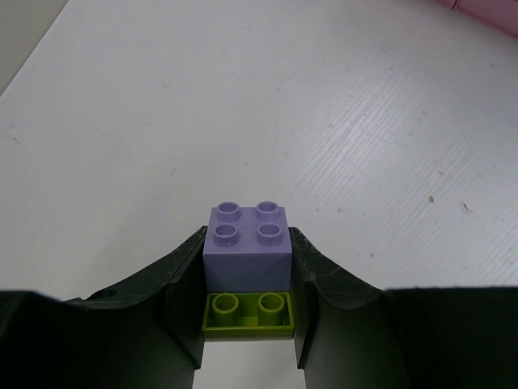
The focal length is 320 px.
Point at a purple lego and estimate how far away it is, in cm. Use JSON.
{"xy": [247, 249], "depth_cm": 11.3}
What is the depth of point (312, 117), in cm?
30.8
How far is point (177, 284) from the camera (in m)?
0.083
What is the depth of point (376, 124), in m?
0.293
